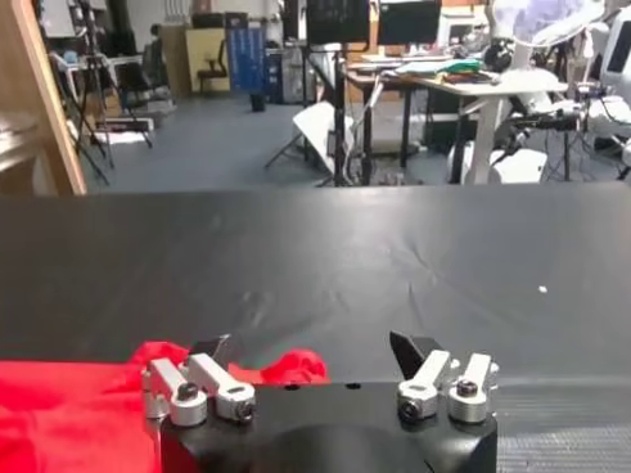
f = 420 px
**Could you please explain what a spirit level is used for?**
A spirit level is used to check whether a surface is perfectly horizontal or vertical.

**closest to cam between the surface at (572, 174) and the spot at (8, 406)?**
The spot at (8, 406)

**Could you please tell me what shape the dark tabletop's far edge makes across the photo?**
The far edge makes a nearly straight line.

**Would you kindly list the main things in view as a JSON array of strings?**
["gripper", "cloth", "tabletop", "monitors", "desk", "tripod", "chair"]

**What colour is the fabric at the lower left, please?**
Bright red

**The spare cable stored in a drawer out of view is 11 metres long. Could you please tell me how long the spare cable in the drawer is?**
The spare cable is 11 metres long.

